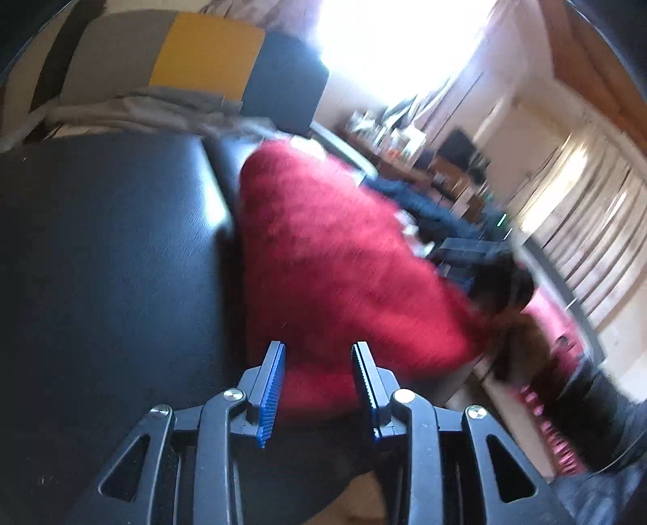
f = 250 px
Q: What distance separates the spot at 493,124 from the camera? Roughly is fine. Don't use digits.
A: one hundred ninety-four centimetres
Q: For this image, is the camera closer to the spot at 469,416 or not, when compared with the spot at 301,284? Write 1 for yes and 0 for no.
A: 1
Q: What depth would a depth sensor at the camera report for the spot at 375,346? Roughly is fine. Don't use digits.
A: fourteen centimetres
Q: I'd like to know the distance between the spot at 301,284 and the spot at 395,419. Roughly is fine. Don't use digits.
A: nine centimetres
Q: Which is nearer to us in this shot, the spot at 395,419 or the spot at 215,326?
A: the spot at 395,419
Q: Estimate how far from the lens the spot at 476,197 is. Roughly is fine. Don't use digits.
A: two hundred twenty-two centimetres
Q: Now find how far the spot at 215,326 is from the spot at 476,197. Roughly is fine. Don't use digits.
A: two hundred eighty-eight centimetres
